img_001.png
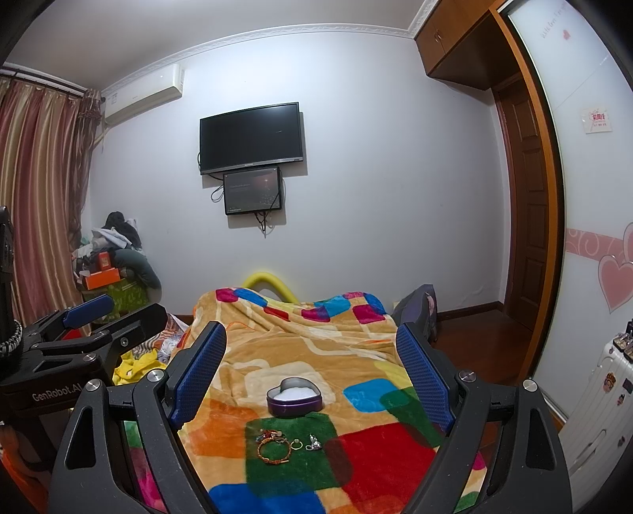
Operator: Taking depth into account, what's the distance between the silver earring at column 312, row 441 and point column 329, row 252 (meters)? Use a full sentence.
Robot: Measured in 3D, the distance from the silver earring at column 312, row 441 to point column 329, row 252 is 1.44 m.
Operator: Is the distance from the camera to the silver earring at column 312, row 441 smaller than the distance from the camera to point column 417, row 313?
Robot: Yep
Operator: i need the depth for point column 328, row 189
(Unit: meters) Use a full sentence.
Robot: By my estimate, point column 328, row 189 is 1.61 m from the camera.
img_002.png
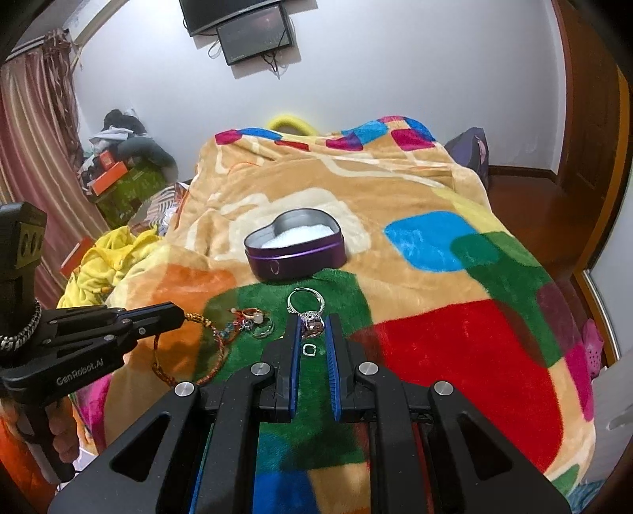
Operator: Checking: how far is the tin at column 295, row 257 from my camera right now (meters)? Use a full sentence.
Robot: The photo places the tin at column 295, row 257 at a depth of 0.22 m.
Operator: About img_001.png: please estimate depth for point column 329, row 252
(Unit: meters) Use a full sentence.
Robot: By my estimate, point column 329, row 252 is 1.70 m from the camera.
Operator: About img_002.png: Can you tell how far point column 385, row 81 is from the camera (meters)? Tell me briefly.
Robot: The depth of point column 385, row 81 is 1.07 m.
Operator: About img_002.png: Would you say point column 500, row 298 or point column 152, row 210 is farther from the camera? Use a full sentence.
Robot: Of the pair point column 500, row 298 and point column 152, row 210, the one farther out is point column 152, row 210.
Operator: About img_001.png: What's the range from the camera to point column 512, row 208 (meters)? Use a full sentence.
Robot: Looking through the camera, point column 512, row 208 is about 1.50 m away.
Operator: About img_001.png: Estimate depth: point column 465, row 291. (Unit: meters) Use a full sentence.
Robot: The camera sees point column 465, row 291 at a depth of 1.76 m.
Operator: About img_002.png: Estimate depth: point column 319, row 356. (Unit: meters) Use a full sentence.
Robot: The distance between the camera and point column 319, row 356 comes out to 0.17 m.
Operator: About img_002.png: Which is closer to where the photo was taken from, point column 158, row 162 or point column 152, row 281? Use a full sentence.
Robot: Of point column 158, row 162 and point column 152, row 281, the shallower in depth is point column 152, row 281.
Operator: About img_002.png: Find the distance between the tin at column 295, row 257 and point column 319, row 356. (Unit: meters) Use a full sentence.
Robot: A string stretched from the tin at column 295, row 257 to point column 319, row 356 would measure 0.09 m.
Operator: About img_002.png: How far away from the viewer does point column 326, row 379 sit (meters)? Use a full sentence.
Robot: Along the camera's viewing axis, point column 326, row 379 is 0.15 m out.
